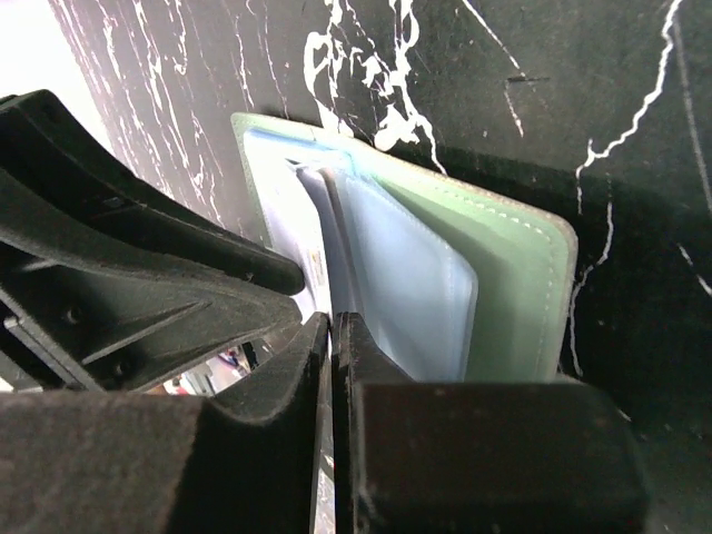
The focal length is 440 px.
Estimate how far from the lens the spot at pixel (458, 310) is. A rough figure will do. About 11 centimetres.
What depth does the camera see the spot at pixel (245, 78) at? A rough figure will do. About 18 centimetres.
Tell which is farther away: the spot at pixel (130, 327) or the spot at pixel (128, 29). The spot at pixel (128, 29).
